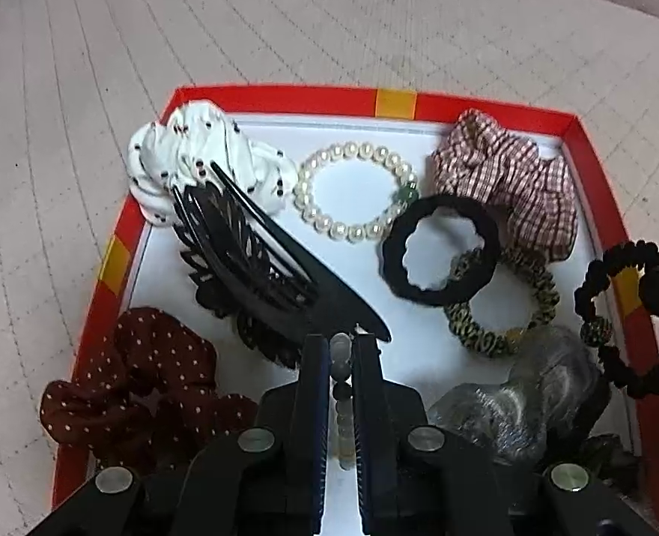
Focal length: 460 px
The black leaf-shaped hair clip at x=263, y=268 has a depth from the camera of 8 inches.
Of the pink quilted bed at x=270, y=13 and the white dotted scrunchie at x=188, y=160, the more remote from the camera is the pink quilted bed.
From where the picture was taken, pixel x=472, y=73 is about 13 inches away.
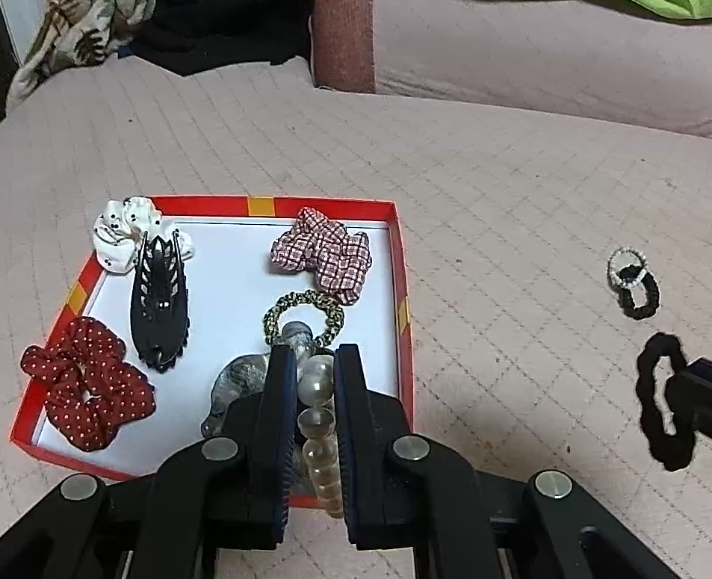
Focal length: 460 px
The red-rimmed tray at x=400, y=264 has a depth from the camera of 15 inches.
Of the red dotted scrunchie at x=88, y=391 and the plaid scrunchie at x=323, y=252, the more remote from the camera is the plaid scrunchie.
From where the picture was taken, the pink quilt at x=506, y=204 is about 18 inches away.
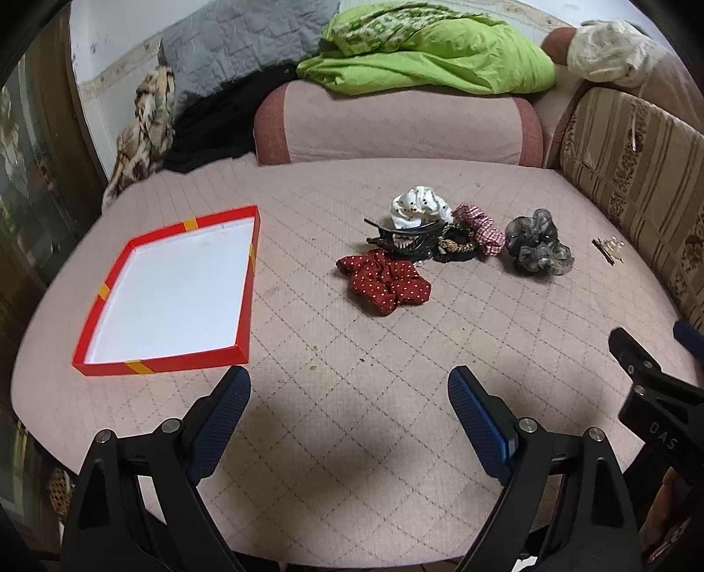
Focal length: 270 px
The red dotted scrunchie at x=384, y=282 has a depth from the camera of 11 inches.
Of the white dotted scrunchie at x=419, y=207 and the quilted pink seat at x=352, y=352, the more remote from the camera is the white dotted scrunchie.
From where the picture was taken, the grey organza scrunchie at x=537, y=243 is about 11 inches away.
